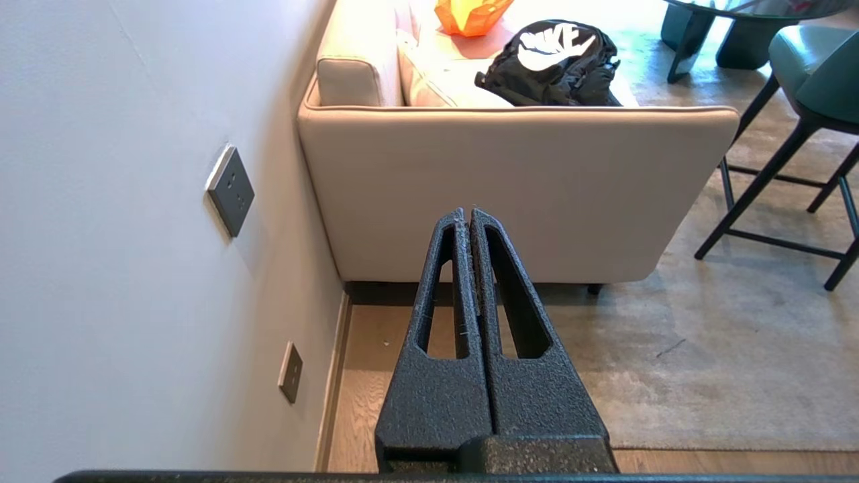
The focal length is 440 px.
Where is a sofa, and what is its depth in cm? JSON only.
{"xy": [517, 194], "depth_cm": 93.7}
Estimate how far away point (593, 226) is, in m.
1.014
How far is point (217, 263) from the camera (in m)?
0.530
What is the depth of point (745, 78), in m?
2.156
